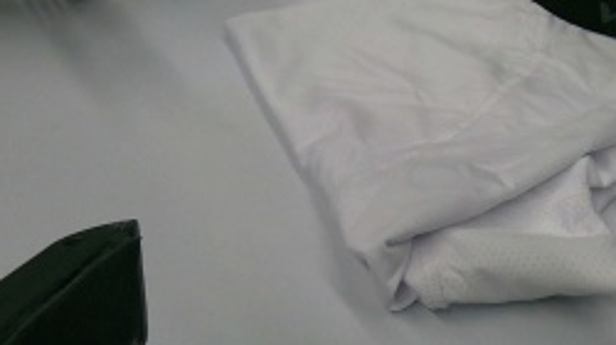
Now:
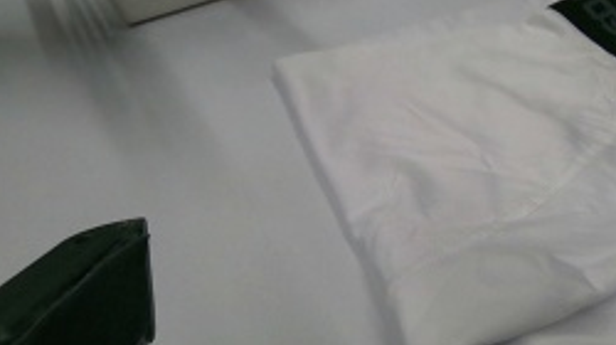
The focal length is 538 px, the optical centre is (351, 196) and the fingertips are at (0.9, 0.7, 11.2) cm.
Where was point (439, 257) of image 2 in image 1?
[375, 172]
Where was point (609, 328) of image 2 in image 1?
[522, 222]
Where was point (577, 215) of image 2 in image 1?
[496, 134]
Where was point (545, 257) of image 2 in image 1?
[466, 166]
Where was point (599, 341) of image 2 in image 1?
[511, 230]
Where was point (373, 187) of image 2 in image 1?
[317, 123]
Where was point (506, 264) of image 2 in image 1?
[432, 174]
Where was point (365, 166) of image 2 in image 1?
[310, 106]
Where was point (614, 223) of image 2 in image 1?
[528, 138]
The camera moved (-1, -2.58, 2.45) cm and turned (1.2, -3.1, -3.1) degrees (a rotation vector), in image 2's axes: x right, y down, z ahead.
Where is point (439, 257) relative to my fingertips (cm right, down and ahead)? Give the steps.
Same point in image 1: (375, 172)
Lens distortion: small
Corrected for the turn = (375, 172) rotated by (-1.2, 3.1, 3.1) degrees = (405, 185)
Parallax in y = 185 - 257 = -72 px
Pixels from centre = 185 - 196 = -11 px
Depth = (focal length × move down - pixels from centre × move ahead) / parallax = (538 × (-2.58) - (-11) × 2.45) / (-72) = (-1388.04 - (-26.95)) / (-72) = -1361.09 / (-72) = 18.9 cm
Right of the camera = (x - centre x) × depth / focal length = (439 - 351) × 18.9 / 538 = 3.1 cm
Down from the camera = (y - centre y) × depth / focal length = (257 - 196) × 18.9 / 538 = 2.1 cm
From the fingertips = (right, down, depth) - fingertips = (3.1, 2.1, 18.9) - (0.9, 0.7, 11.2) = (2.2, 1.4, 7.7) cm
Between the fingers? no
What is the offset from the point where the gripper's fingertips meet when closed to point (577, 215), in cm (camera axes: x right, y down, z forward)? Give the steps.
Same point in image 1: (496, 134)
Lens distortion: small
Corrected for the turn = (496, 134) rotated by (-1.2, 3.1, 3.1) degrees = (530, 153)
Parallax in y = 153 - 215 = -62 px
Pixels from centre = 153 - 196 = -43 px
Depth = (focal length × move down - pixels from centre × move ahead) / parallax = (538 × (-2.58) - (-43) × 2.45) / (-62) = (-1388.04 - (-105.35)) / (-62) = -1282.69 / (-62) = 20.7 cm
Right of the camera = (x - centre x) × depth / focal length = (577 - 351) × 20.7 / 538 = 8.7 cm
Down from the camera = (y - centre y) × depth / focal length = (215 - 196) × 20.7 / 538 = 0.7 cm
From the fingertips = (right, down, depth) - fingertips = (8.7, 0.7, 20.7) - (0.9, 0.7, 11.2) = (7.8, 0.0, 9.5) cm
Between the fingers? no
